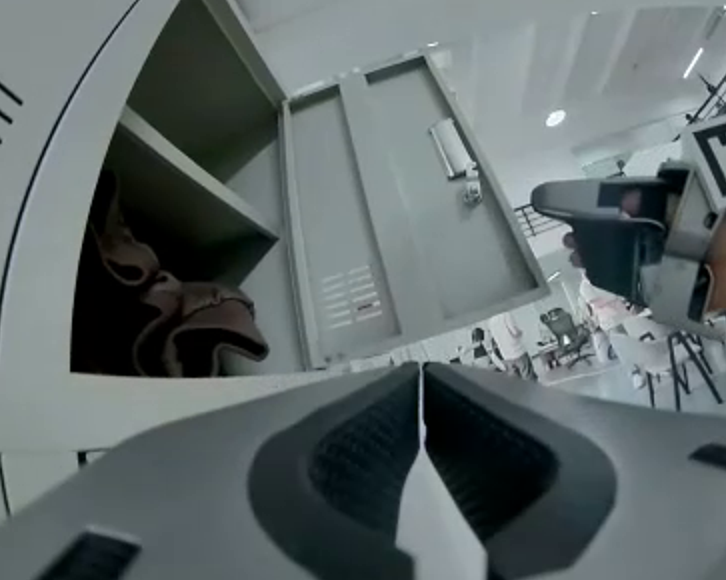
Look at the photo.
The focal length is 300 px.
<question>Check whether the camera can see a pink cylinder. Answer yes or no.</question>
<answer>no</answer>
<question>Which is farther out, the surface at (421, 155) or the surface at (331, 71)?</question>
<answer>the surface at (331, 71)</answer>
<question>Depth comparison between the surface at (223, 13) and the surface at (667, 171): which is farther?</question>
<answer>the surface at (223, 13)</answer>
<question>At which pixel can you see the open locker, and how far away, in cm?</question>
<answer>(173, 239), 37.6cm</answer>
